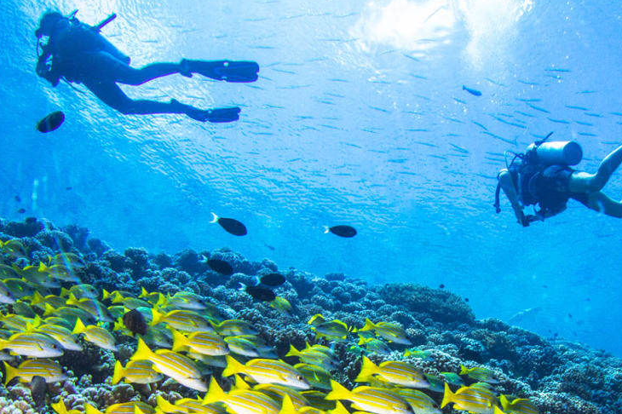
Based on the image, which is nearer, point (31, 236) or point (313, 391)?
point (313, 391)

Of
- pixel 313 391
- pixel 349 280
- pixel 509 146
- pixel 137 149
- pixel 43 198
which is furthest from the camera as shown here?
pixel 43 198

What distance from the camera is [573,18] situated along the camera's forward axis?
65.3ft

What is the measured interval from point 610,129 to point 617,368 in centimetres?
2048

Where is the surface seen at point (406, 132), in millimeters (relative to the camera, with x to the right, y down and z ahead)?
(7931, -6228, 29547)

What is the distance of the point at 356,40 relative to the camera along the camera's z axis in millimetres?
23580

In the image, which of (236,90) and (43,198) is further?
(43,198)

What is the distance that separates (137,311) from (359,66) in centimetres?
2430

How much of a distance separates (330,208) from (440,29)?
2853 cm

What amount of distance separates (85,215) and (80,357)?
68035mm

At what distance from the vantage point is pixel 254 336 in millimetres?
4545

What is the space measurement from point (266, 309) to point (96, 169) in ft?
178

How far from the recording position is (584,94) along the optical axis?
2256 cm

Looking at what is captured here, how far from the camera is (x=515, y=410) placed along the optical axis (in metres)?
3.76

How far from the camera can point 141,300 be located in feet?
18.9

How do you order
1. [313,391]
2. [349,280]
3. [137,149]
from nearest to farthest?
[313,391]
[349,280]
[137,149]

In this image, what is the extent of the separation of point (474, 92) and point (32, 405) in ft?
47.3

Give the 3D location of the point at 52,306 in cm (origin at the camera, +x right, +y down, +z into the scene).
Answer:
(-378, 145, 502)

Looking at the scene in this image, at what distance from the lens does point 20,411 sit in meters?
3.05

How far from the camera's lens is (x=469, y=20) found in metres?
20.8

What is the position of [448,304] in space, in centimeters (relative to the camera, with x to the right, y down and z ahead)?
(499, 355, 1274)

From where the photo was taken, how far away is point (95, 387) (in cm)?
383

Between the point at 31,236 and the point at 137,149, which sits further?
the point at 137,149
